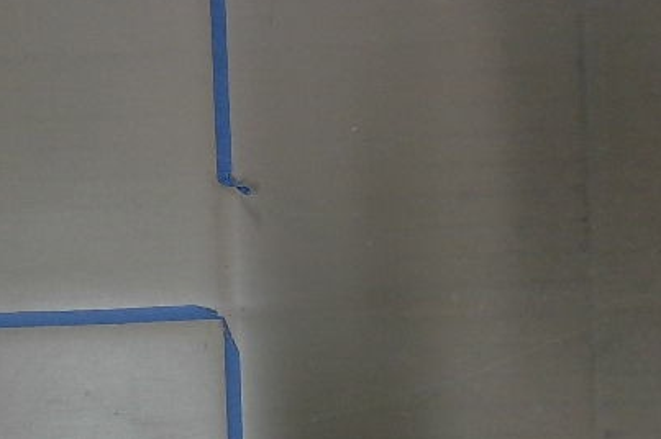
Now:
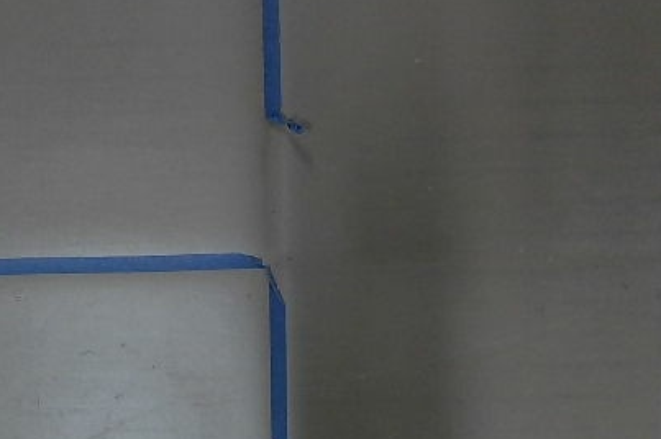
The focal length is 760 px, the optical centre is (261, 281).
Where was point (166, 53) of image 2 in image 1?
[127, 125]
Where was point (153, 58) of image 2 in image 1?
[115, 129]
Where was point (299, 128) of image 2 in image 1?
[248, 190]
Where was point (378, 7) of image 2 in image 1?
[317, 82]
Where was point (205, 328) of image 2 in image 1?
[165, 376]
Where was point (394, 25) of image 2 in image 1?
[332, 98]
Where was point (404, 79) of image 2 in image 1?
[343, 145]
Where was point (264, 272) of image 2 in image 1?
[219, 323]
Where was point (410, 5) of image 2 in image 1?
[346, 80]
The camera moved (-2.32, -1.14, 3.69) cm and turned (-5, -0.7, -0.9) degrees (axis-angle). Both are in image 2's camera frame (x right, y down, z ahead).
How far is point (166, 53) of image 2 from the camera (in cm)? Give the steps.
In image 1: (127, 125)
Lens distortion: small
Without the rotation = (127, 125) rotated by (5, 0.7, 0.9) degrees = (137, 53)
Disparity in x = 137 − 166 = -29 px
Pixels from centre = 137 − 261 = -124 px
Depth = (focal length × move right − pixels from centre × move ahead) / disparity = (760 × (-2.32) − (-124) × 3.69) / (-29) = (-1763.2 − (-457.56)) / (-29) = -1305.64 / (-29) = 45.0 cm
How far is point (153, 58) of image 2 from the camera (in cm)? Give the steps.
In image 1: (115, 129)
Lens distortion: small
Without the rotation = (115, 129) rotated by (5, 0.7, 0.9) degrees = (125, 57)
Disparity in x = 125 − 153 = -28 px
Pixels from centre = 125 − 261 = -136 px
Depth = (focal length × move right − pixels from centre × move ahead) / disparity = (760 × (-2.32) − (-136) × 3.69) / (-28) = (-1763.2 − (-501.84)) / (-28) = -1261.36 / (-28) = 45.0 cm
